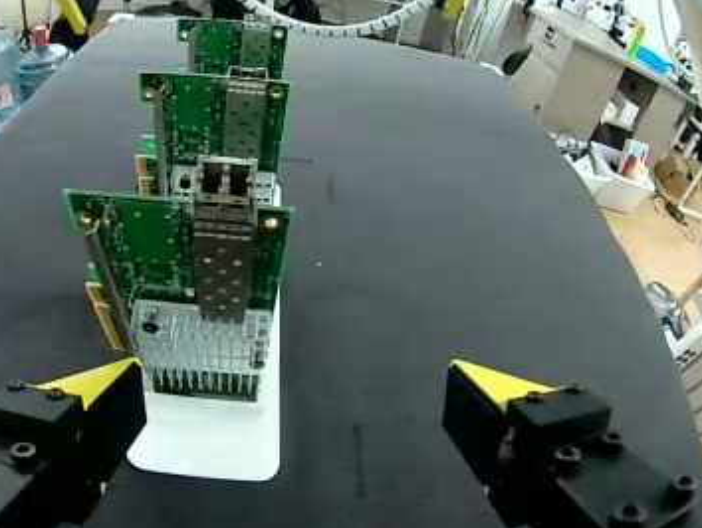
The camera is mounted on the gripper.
Quick one: depth of the spot at pixel (589,409)? Give it in inches.
=> 2.8
what depth is the metal network port located at (225,185) at
Give it in inches.
=> 3.9
Tell me how much more distant the spot at pixel (411,284) is than the spot at pixel (195,487). Give it in inches.
=> 4.9
